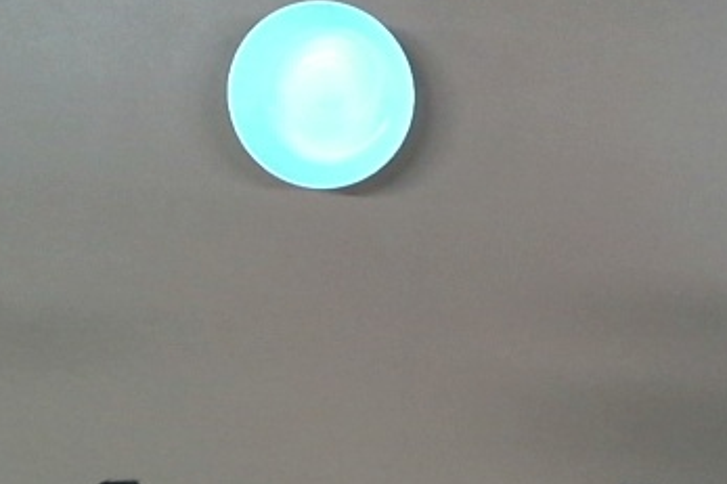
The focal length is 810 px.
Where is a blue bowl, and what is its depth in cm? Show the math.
Location: (323, 95)
Opposite edges: (227, 95), (415, 95)
Span in pixels = 415 - 227 = 188 px
True span: about 12.5 cm
Distance from the camera = focal length * true span / span in pixels = 810 * 12.5 / 188 = 53.9 cm
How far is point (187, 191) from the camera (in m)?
0.575
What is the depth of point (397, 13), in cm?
55.8
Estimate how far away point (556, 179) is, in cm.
57.3
